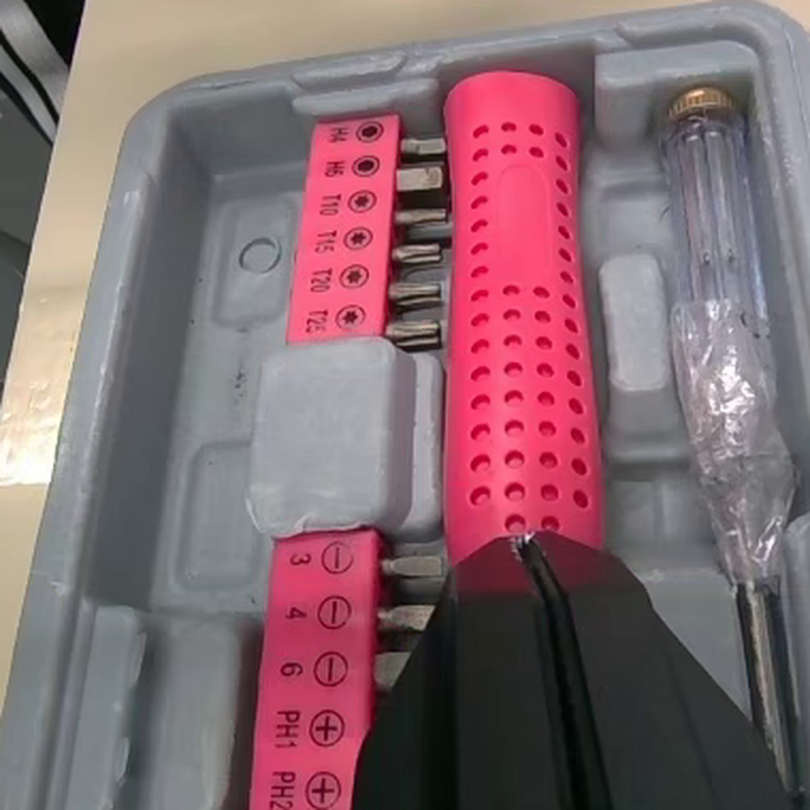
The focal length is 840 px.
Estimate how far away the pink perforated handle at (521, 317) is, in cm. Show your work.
True size ≈ 2.1 cm
Opposite edges: (448, 317), (585, 317)
Size in pixels = 585 − 448 = 137 px
Distance from the camera = focal length × true size ÷ size in pixels = 840 × 2.1 ÷ 137 = 12.9 cm
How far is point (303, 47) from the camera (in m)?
0.180
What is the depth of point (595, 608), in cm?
7.8
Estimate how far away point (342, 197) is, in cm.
14.4
